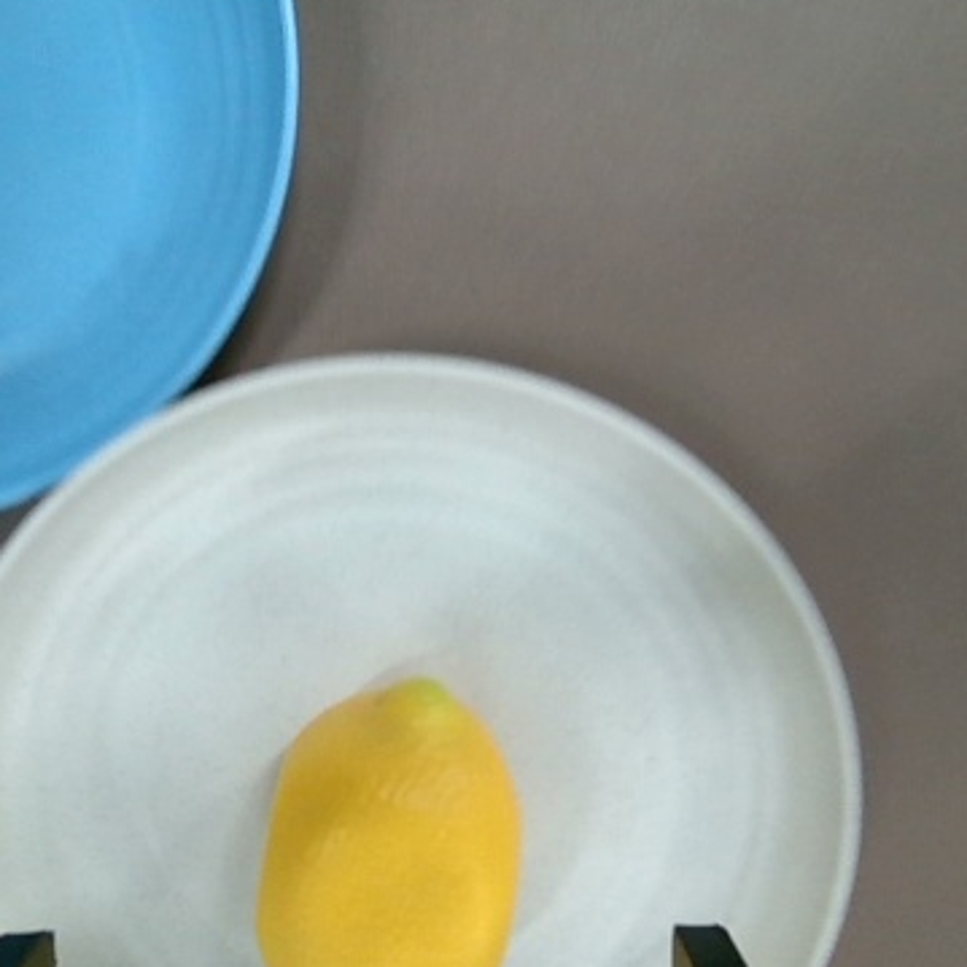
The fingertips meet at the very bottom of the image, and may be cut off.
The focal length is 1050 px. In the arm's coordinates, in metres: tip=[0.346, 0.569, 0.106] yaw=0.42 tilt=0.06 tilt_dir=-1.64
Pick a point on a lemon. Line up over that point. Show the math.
Lemon: pixel (394, 833)
Going straight down, the gripper lands at: (387, 811)
Offset right in the image ≈ 0.002 m
Offset up in the image ≈ -0.004 m
Image right, in the arm's axes = (cos(yaw), sin(yaw)) = (cos(0.42), sin(0.42)) = (0.913, 0.408)
Image up, in the arm's axes = (-sin(yaw), cos(yaw)) = (-0.408, 0.913)
Move = offset right × image right + offset up × image up = 0.002 × (0.913, 0.408) + (-0.004) × (-0.408, 0.913) = (0.003, -0.003) m
Target = tip + move = (0.346, 0.569) + (0.003, -0.003) = (0.349, 0.566) m
Length of the move = √(0.003² + (-0.003)²) = 0.004 m
Lined up already (within 0.02 m)? 0.004 < 0.02, so yes
